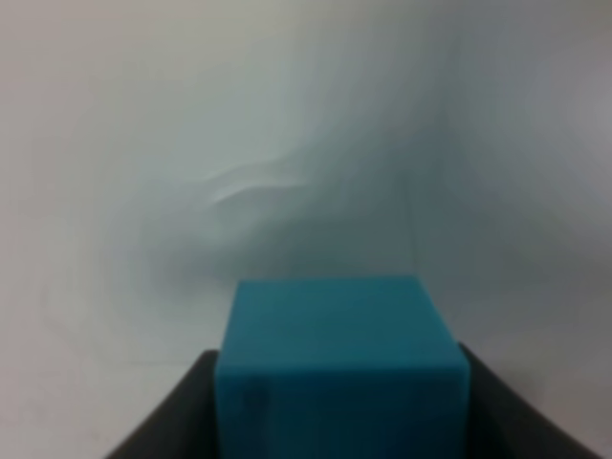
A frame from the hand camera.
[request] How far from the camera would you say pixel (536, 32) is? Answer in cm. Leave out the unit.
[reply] 16.8
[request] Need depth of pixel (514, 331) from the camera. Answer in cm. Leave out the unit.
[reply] 17.8
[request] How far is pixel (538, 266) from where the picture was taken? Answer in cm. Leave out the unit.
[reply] 17.5
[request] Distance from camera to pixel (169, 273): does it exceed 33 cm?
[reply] No
